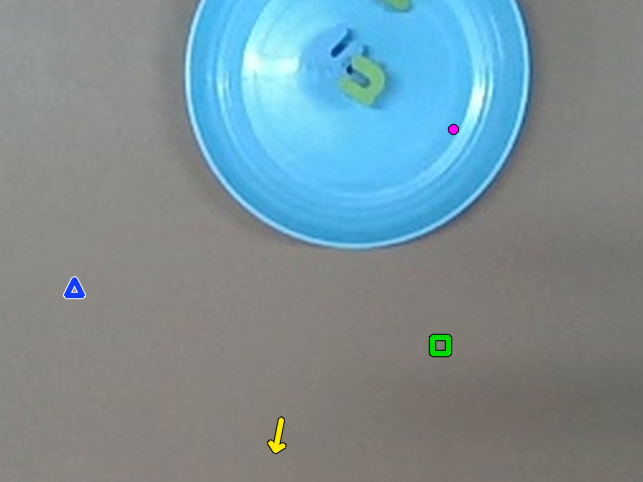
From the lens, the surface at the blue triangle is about 622 millimeters away.
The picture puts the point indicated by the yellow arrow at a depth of 633 millimeters.
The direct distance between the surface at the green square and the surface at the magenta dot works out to 136 millimeters.
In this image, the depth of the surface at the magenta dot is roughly 598 millimeters.
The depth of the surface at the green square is 623 millimeters.
